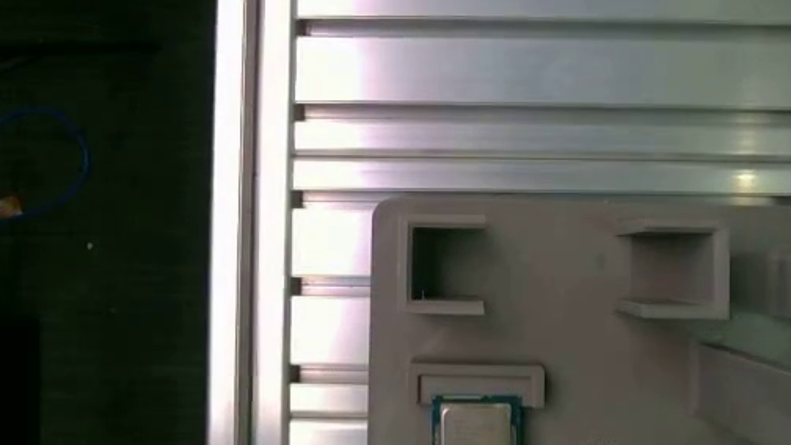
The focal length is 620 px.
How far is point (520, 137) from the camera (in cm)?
28.6
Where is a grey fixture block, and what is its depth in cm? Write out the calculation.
Position in the image: (430, 381)
Edge pixels: (408, 383), (543, 387)
Size in pixels = √((543 - 408)² + (387 - 383)²) = 135 px
Real size ≈ 5.7 cm
Distance from the camera = focal length · real size / size in pixels = 620 · 5.7 / 135 = 26.2 cm
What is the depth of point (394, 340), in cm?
27.6
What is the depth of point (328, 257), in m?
0.285
